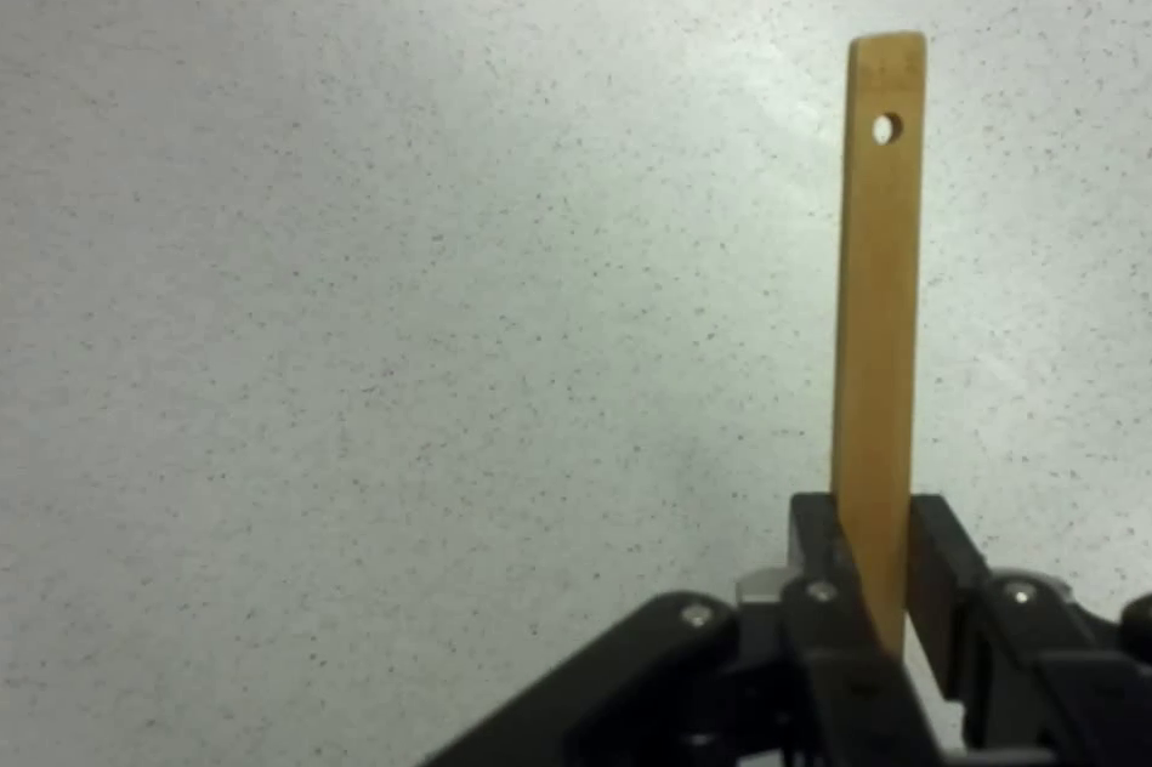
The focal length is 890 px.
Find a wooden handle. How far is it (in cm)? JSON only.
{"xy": [856, 487], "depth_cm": 15.9}
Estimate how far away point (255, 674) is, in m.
0.299
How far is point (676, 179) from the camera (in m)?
0.312
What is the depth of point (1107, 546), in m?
0.274
